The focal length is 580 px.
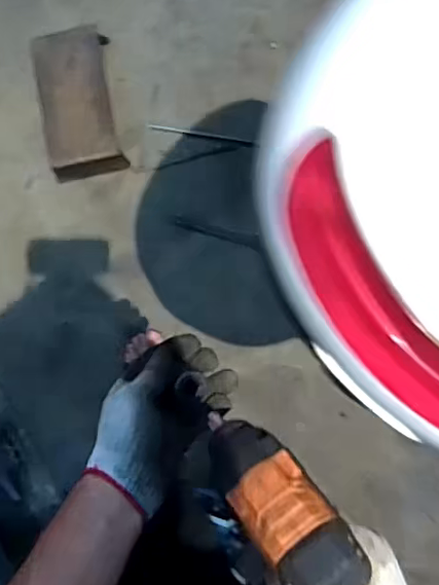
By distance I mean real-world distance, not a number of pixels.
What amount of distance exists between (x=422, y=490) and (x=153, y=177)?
898 millimetres

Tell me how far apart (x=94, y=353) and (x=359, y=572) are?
1.074 m

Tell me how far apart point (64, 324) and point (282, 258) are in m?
1.100

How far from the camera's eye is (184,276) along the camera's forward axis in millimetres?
1387

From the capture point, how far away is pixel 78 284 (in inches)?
53.35

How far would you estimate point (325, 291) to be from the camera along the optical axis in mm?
335

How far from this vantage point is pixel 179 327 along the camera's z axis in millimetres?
1378

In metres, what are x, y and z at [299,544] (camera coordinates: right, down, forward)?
(0.047, 0.154, 0.385)

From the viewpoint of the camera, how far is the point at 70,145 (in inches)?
49.47

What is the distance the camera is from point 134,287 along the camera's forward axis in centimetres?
137.4

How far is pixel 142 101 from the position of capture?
52.51 inches

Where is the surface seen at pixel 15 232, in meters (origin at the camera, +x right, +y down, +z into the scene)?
(-0.487, -0.144, 1.321)

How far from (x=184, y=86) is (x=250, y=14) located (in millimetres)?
239

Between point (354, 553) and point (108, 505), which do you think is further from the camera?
point (108, 505)

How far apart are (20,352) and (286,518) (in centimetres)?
106.2

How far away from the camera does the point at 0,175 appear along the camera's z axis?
129.7 cm

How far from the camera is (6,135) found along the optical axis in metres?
1.280

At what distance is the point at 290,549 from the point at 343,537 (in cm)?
3.4

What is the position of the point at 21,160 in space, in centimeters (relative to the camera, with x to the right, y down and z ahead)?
(-47.1, -31.3, 129.8)
